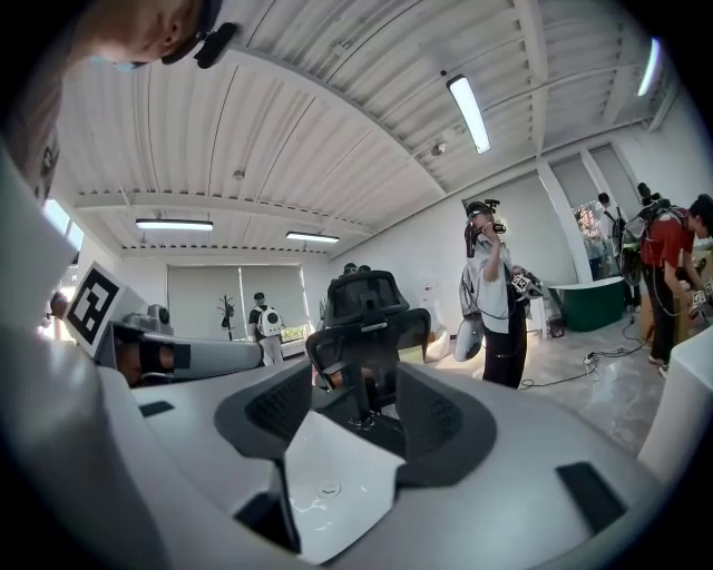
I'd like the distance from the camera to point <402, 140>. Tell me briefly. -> Point <402, 140> sits 167 cm from the camera.
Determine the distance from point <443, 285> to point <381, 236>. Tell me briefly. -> The actual distance between point <443, 285> and point <381, 236> is close to 185 cm.
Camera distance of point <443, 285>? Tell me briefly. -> Point <443, 285> has a depth from the camera of 304 cm.
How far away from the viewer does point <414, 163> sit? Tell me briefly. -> Seen from the camera, point <414, 163> lies at a depth of 187 cm.
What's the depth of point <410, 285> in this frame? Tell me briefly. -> Point <410, 285> sits 352 cm from the camera.
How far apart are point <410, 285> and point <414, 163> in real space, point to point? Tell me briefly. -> Point <414, 163> lies at a distance from point <410, 285> of about 236 cm.
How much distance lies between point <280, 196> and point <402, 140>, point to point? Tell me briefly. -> The real-world distance between point <280, 196> and point <402, 140> is approximately 189 cm.
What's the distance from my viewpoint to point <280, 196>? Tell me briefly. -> In camera coordinates, point <280, 196> has a depth of 229 cm.
